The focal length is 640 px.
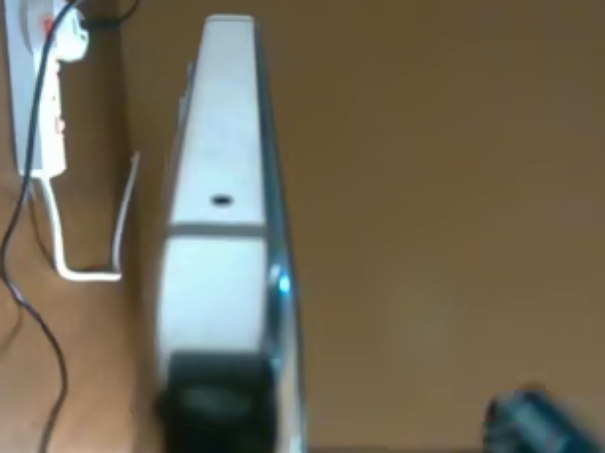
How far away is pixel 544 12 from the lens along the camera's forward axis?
0.896m

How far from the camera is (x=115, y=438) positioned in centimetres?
76.3

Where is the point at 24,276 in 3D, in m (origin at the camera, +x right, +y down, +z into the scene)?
(-0.242, 0.044, 0.534)

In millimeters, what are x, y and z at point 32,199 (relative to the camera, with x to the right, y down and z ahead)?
(-245, -24, 556)

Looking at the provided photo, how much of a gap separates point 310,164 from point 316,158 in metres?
0.012

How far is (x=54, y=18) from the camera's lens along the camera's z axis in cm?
50.8

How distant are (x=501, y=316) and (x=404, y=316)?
13.1cm

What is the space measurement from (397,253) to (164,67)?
431 millimetres

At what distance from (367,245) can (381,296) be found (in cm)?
7.6

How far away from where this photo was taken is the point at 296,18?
35.79 inches

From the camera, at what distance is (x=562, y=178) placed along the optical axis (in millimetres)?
909

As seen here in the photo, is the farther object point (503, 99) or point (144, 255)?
point (144, 255)

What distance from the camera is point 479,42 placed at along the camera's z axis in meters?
0.901

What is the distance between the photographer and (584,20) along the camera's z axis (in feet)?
2.936

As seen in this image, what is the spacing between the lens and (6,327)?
1.622 ft

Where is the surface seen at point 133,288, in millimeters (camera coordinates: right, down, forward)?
(-241, 88, 889)

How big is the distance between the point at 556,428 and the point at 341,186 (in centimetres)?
65.7

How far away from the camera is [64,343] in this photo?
0.617m

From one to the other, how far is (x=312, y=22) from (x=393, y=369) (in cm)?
50.7
